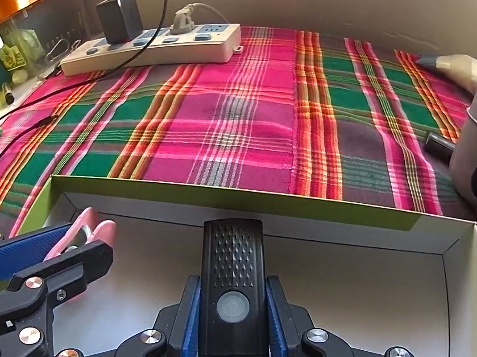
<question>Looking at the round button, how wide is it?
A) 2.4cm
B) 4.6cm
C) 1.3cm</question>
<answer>C) 1.3cm</answer>
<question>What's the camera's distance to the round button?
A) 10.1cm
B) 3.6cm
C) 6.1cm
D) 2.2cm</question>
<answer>A) 10.1cm</answer>
